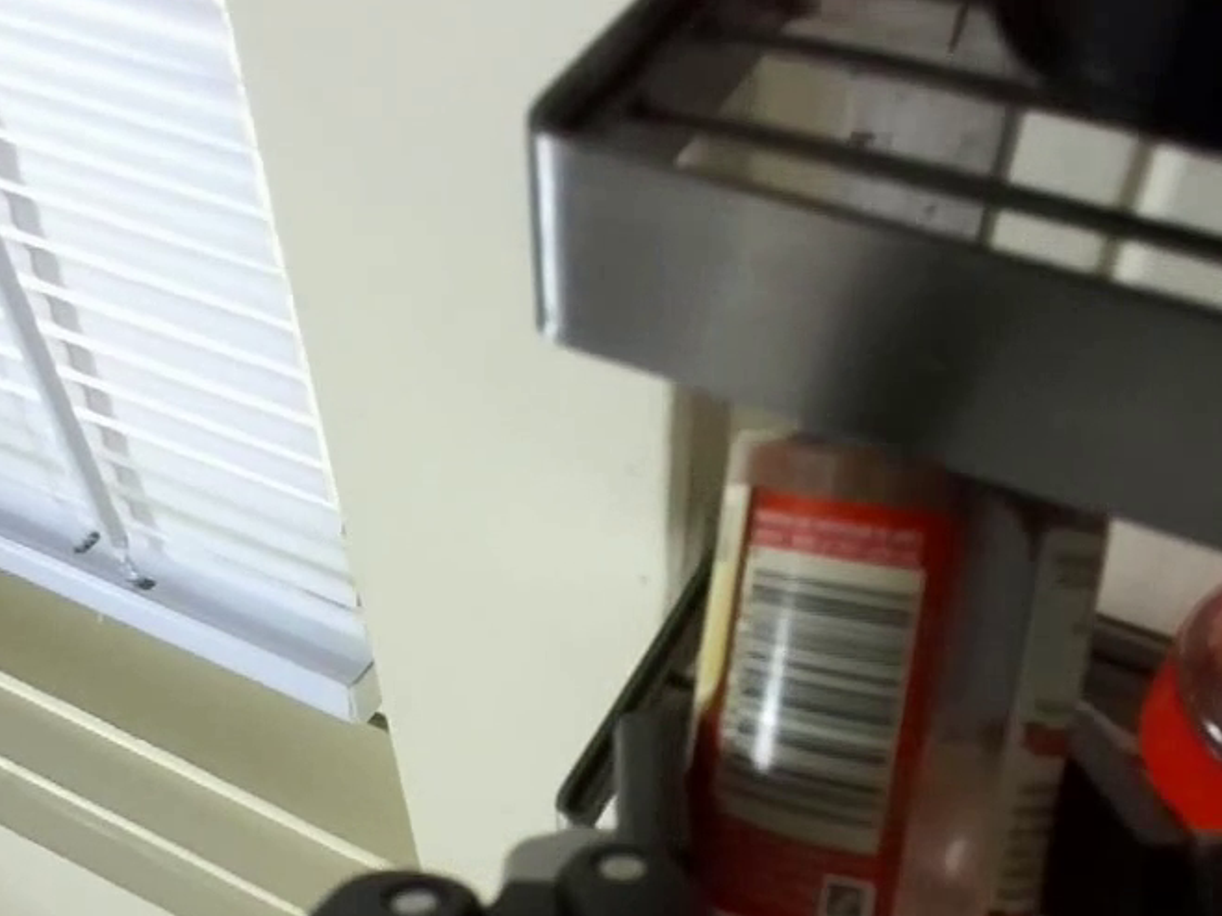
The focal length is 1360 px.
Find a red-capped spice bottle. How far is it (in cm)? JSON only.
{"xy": [898, 610], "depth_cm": 14.0}
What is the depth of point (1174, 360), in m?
0.12
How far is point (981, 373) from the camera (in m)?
0.12
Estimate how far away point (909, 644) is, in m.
0.14
